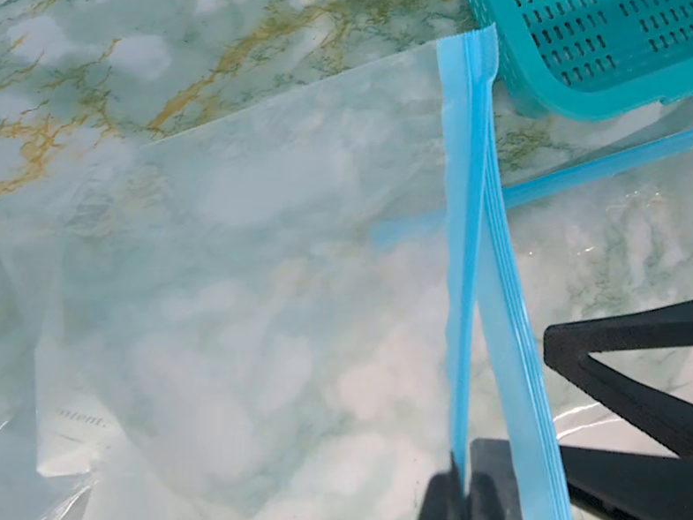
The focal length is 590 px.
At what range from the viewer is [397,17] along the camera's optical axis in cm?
37.0

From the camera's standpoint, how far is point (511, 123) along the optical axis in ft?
1.181

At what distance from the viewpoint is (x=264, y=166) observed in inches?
13.92

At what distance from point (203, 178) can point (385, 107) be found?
0.371 ft

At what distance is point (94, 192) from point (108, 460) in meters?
0.129

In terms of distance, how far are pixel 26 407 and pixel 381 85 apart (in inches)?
9.60

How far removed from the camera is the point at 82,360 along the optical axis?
13.27 inches

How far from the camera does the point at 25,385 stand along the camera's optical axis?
1.100 feet

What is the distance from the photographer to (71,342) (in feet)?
1.109

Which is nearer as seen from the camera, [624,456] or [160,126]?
[624,456]

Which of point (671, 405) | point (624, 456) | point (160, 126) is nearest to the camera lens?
point (624, 456)

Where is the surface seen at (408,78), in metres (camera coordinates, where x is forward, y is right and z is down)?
(0.363, 0.041, -0.109)

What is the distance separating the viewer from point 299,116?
359 mm

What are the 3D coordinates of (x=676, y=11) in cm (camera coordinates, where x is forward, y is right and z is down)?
(37.2, 23.5, -16.5)

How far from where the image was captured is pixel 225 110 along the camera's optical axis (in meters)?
0.359

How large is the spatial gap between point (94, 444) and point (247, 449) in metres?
0.073

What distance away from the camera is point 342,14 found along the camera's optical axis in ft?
1.214

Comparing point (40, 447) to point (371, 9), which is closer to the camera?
point (40, 447)

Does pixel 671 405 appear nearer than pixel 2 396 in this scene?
Yes

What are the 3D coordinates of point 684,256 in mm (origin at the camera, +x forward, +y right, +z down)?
(348, 215, -1)

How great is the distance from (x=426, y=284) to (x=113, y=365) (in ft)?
0.547

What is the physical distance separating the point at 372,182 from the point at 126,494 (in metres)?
0.192

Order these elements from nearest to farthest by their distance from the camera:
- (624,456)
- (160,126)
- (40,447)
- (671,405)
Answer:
(624,456), (671,405), (40,447), (160,126)
